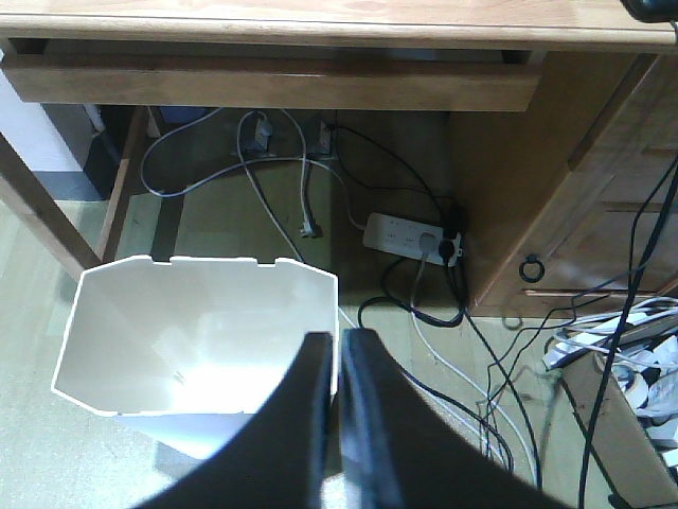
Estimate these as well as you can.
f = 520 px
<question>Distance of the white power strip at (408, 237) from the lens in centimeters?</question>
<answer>121.8 centimetres.</answer>
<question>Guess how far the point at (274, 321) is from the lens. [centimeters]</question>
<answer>77.7 centimetres.</answer>
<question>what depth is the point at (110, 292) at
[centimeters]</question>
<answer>66.7 centimetres.</answer>
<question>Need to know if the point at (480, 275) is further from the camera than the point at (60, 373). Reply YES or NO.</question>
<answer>YES.</answer>
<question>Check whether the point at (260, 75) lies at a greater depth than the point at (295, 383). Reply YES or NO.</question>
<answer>YES.</answer>
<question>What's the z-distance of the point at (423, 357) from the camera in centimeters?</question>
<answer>108.0 centimetres.</answer>
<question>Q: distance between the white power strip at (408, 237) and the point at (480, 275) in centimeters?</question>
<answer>21.2 centimetres.</answer>
